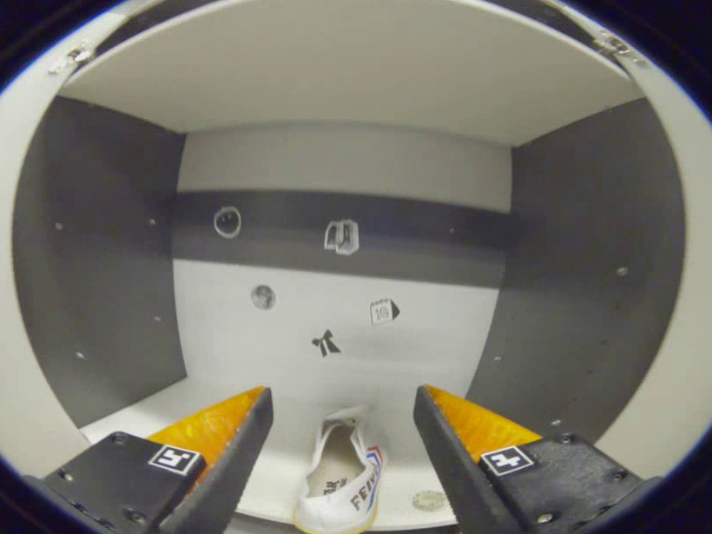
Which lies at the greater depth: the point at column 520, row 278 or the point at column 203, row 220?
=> The point at column 203, row 220.
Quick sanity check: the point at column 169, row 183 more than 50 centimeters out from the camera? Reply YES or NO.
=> NO.
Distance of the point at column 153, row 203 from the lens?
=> 30 centimeters.
